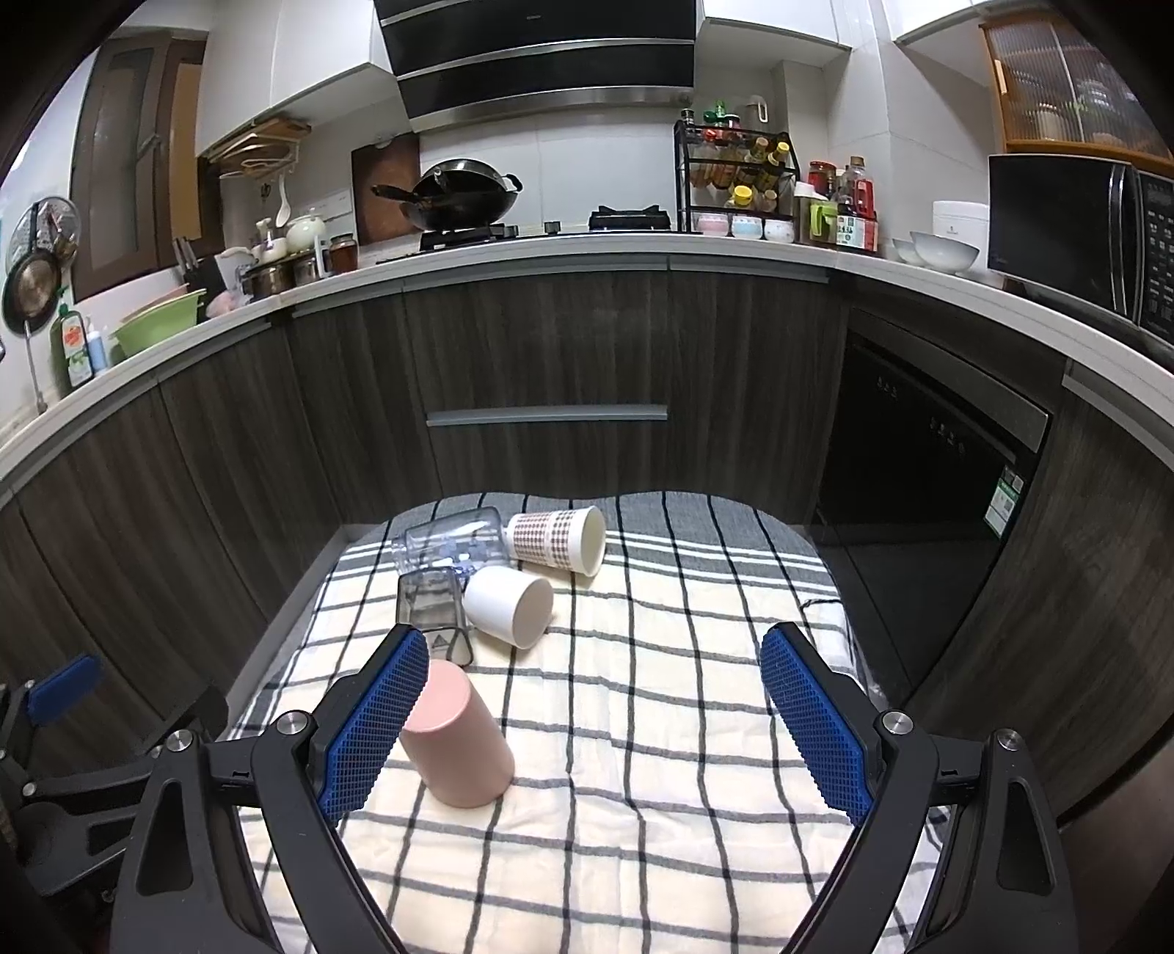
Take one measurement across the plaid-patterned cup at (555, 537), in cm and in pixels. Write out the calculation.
True size ≈ 6.0 cm
Endpoints: (549, 566), (561, 511)
Apparent size = √((561 - 549)² + (566 - 511)²) = 56 px
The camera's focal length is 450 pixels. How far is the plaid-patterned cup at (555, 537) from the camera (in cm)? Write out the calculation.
Distance from the camera = focal length · true size / apparent size = 450 · 6.0 / 56 = 48.2 cm
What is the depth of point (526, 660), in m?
0.40
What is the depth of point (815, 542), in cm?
111.5
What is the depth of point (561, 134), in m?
1.11
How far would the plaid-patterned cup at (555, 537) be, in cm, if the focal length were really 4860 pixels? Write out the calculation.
Distance from the camera = focal length · true size / apparent size = 4860 · 6.0 / 56 = 520.7 cm
